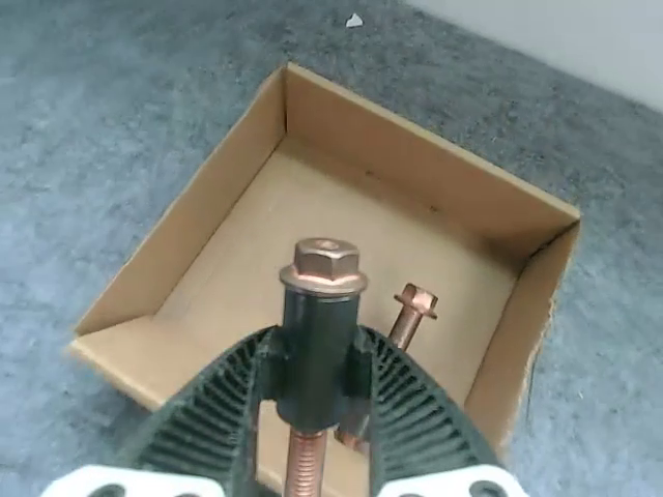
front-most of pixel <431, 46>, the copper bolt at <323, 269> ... copper bolt at <323, 269>
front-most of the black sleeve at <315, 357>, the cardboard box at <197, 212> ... black sleeve
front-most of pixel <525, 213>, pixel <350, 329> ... pixel <350, 329>
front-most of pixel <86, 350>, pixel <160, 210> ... pixel <86, 350>
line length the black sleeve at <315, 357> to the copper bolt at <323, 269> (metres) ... 0.022
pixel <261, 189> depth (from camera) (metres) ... 0.247
